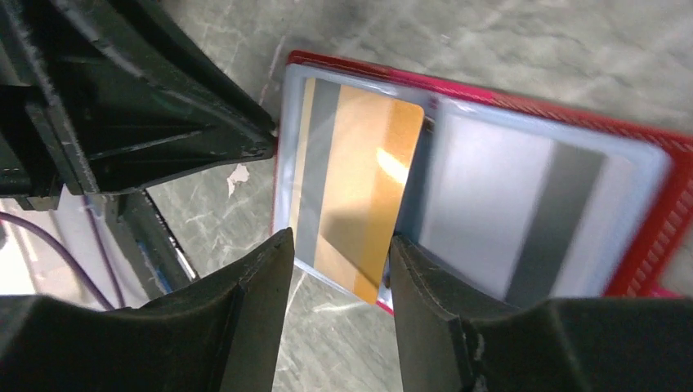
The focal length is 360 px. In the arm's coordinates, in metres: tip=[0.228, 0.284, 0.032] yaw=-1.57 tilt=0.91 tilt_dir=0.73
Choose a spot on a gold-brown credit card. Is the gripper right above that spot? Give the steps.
Gold-brown credit card: at (359, 189)
Going straight down, the gripper lands at: (348, 235)
Offset right in the picture ≈ 0.006 m
Offset up in the picture ≈ 0.021 m
Picture right, in the arm's axes = (cos(yaw), sin(yaw)) = (cos(-1.57), sin(-1.57)) = (0.001, -1.000)
Picture up, in the arm's axes = (-sin(yaw), cos(yaw)) = (1.000, 0.001)
Move = offset right × picture right + offset up × picture up = 0.006 × (0.001, -1.000) + 0.021 × (1.000, 0.001) = (0.021, -0.006) m
New position = tip + move = (0.228, 0.284) + (0.021, -0.006) = (0.249, 0.278) m
Distance to move = √(0.021² + (-0.006)²) = 0.022 m
Lined up (within 0.02 m)? 0.022 ≥ 0.02, so no
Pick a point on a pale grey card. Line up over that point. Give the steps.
Pale grey card: at (523, 212)
Going straight down, the gripper lands at: (348, 235)
Offset right in the picture ≈ 0.067 m
Offset up in the picture ≈ 0.021 m
Picture right, in the arm's axes = (cos(yaw), sin(yaw)) = (cos(-1.57), sin(-1.57)) = (0.001, -1.000)
Picture up, in the arm's axes = (-sin(yaw), cos(yaw)) = (1.000, 0.001)
Move = offset right × picture right + offset up × picture up = 0.067 × (0.001, -1.000) + 0.021 × (1.000, 0.001) = (0.021, -0.067) m
New position = tip + move = (0.228, 0.284) + (0.021, -0.067) = (0.249, 0.217) m
Distance to move = √(0.021² + (-0.067)²) = 0.070 m
Lined up before the move (within 0.02 m)? 0.070 ≥ 0.02, so no
